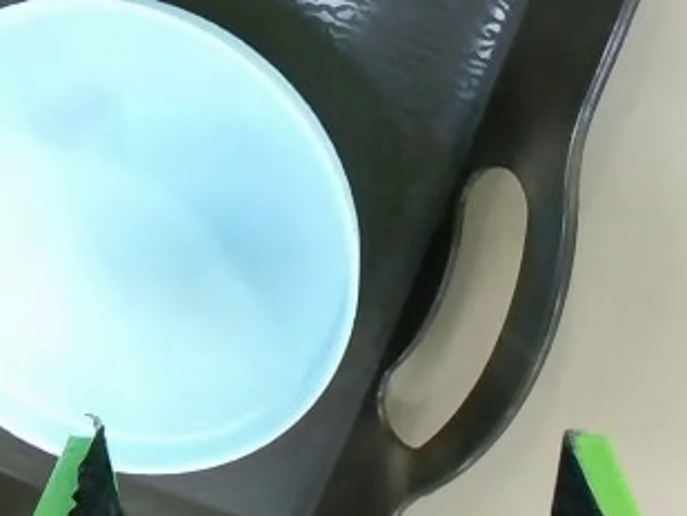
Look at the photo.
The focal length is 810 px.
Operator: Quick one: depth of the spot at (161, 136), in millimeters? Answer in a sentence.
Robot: In camera coordinates, the spot at (161, 136) has a depth of 156 mm.
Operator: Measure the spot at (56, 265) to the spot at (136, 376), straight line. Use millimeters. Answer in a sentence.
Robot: The distance from the spot at (56, 265) to the spot at (136, 376) is 32 mm.
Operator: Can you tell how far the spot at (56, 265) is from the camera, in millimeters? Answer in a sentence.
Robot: Measured from the camera, the spot at (56, 265) is 170 mm away.
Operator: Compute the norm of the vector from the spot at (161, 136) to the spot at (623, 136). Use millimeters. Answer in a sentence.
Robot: The straight-line distance between the spot at (161, 136) and the spot at (623, 136) is 119 mm.
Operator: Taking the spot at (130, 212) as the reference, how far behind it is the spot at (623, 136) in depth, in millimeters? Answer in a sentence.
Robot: Along the optical axis, the spot at (623, 136) is offset behind the spot at (130, 212) by 38 mm.
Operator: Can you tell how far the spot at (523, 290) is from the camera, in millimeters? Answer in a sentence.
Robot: Measured from the camera, the spot at (523, 290) is 188 mm away.
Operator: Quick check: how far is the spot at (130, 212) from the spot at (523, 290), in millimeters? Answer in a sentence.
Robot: The 3D distance between the spot at (130, 212) and the spot at (523, 290) comes to 92 mm.
